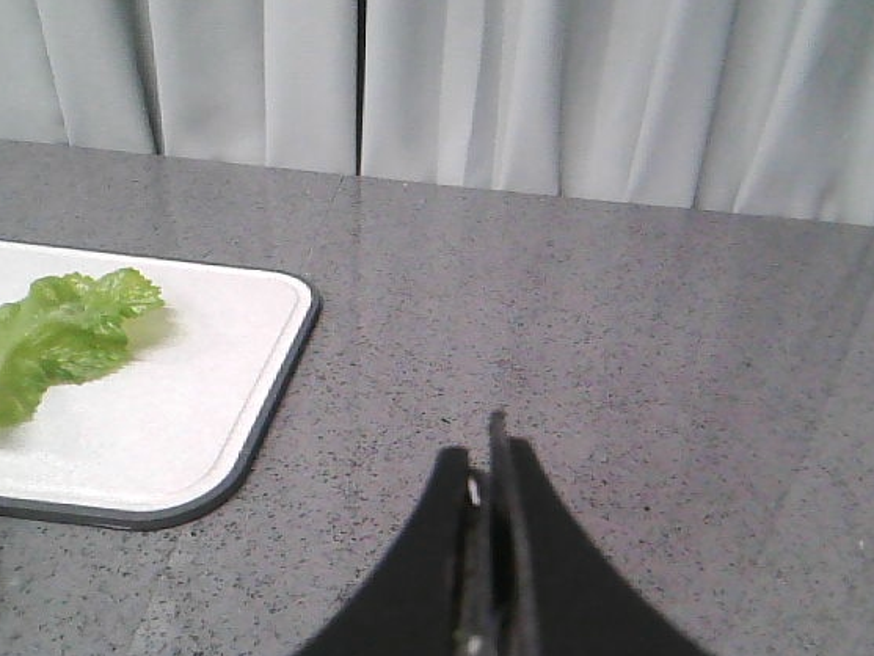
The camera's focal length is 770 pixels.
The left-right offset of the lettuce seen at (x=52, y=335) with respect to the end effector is twenty-six centimetres to the left.
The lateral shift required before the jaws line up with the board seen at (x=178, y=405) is seventeen centimetres to the left.
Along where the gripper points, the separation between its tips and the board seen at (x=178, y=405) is thirty centimetres.
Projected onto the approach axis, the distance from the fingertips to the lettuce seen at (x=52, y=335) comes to thirty-three centimetres.
